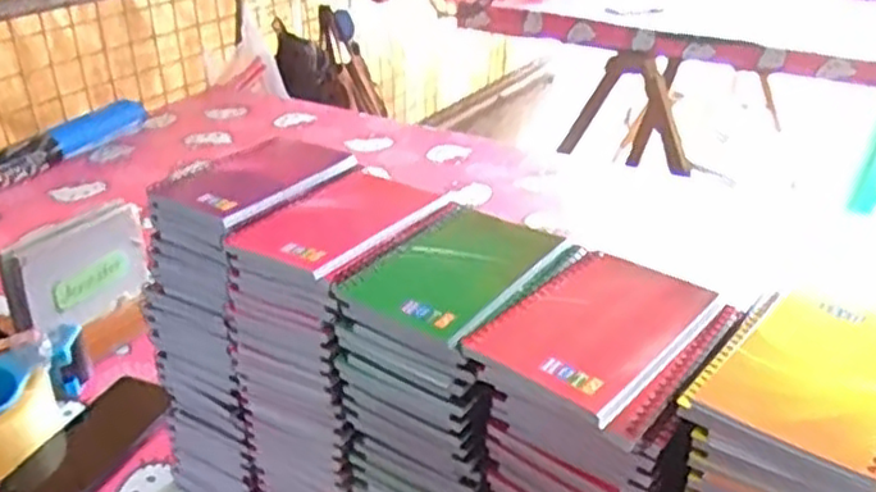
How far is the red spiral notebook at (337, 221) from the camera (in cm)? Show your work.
Endpoints: (224, 244), (450, 199)
True span ≈ 15.4 cm
Apparent span = sqrt((450 - 224)^2 + (244 - 199)^2) = 230 px
Focal length ≈ 830 px
Depth = focal length * true span / apparent span = 830 * 15.4 / 230 = 55.6 cm
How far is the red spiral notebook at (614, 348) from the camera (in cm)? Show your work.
Endpoints: (461, 348), (734, 307)
True span ≈ 14.7 cm
Apparent span = sqrt((734 - 461)^2 + (348 - 307)^2) = 276 px
Depth = focal length * true span / apparent span = 830 * 14.7 / 276 = 44.2 cm
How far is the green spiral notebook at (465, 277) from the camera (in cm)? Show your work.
Endpoints: (334, 293), (568, 244)
True span ≈ 14.5 cm
Apparent span = sqrt((568 - 334)^2 + (293 - 244)^2) = 239 px
Depth = focal length * true span / apparent span = 830 * 14.5 / 239 = 50.4 cm
